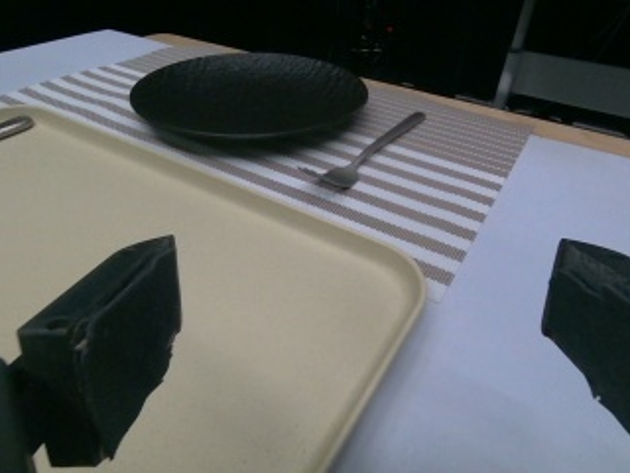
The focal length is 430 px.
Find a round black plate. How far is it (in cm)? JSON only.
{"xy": [252, 93], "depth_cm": 41.1}
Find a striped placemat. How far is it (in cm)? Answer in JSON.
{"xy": [418, 202], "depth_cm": 29.0}
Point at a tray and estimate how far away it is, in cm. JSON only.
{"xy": [306, 294], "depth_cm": 21.5}
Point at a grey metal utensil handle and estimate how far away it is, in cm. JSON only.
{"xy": [18, 123], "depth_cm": 34.3}
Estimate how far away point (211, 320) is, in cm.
20.1
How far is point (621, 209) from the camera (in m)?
0.29
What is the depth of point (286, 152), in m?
0.34
